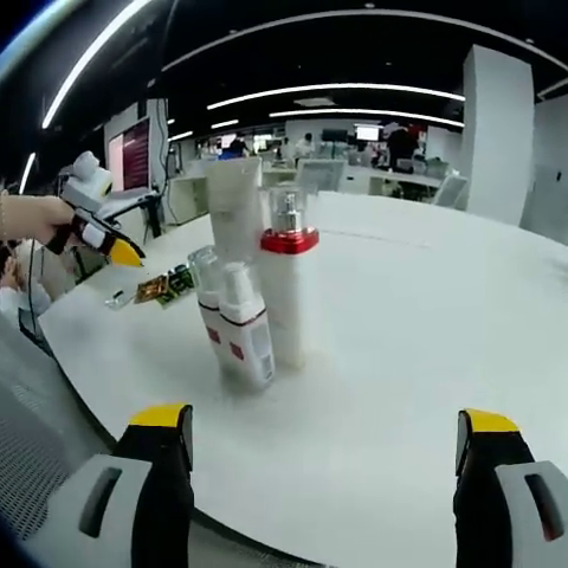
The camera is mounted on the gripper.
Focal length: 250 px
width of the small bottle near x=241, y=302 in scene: 33 millimetres
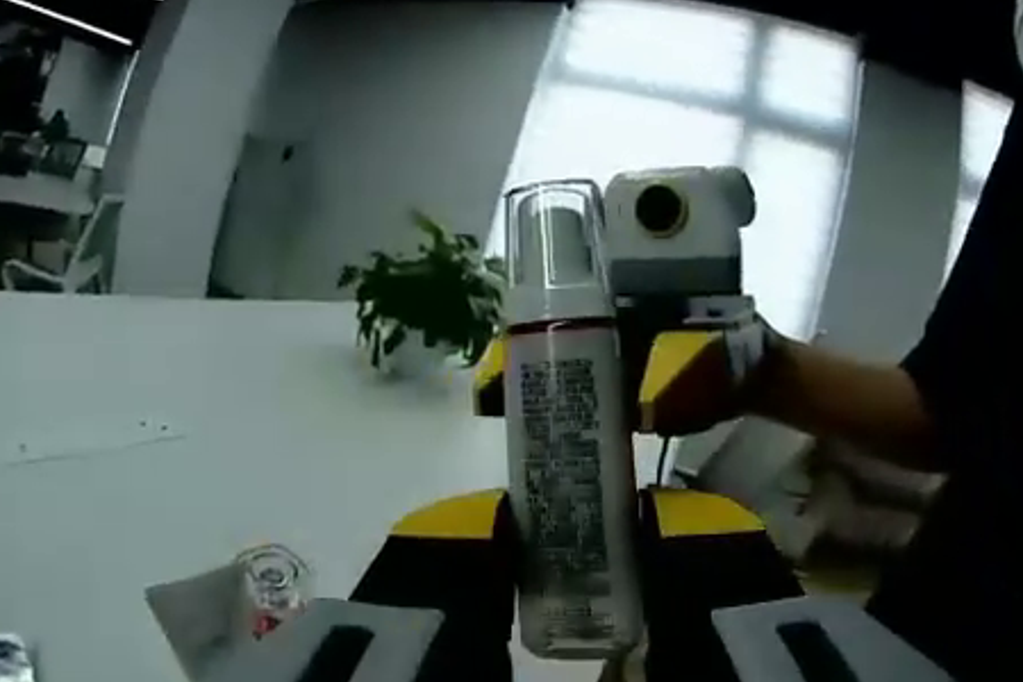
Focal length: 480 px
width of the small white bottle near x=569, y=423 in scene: 27 millimetres
